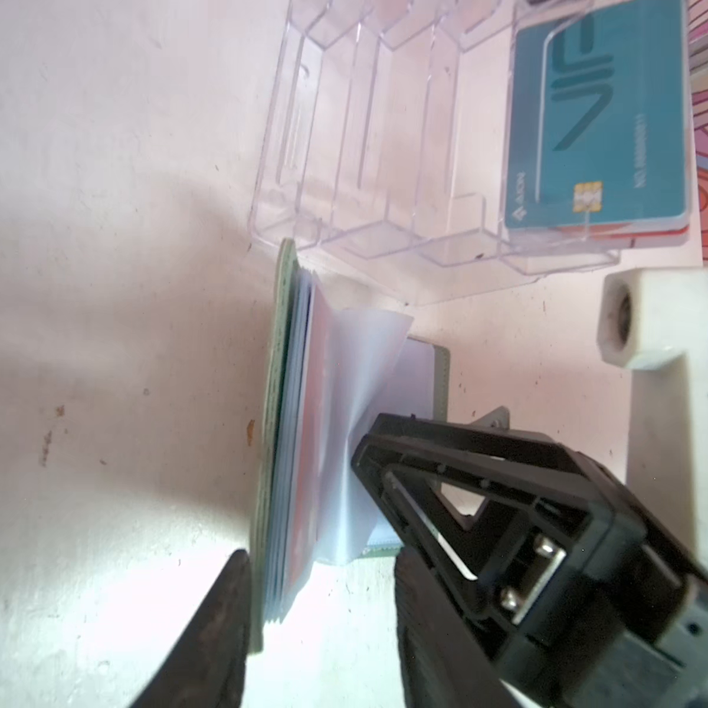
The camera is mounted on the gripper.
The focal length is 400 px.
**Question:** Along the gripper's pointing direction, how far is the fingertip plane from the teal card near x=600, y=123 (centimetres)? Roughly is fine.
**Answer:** 10

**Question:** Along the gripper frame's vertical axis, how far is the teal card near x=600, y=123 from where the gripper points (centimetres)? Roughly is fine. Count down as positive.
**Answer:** -9

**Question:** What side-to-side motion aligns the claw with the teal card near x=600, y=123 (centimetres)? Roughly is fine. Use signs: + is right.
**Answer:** 10

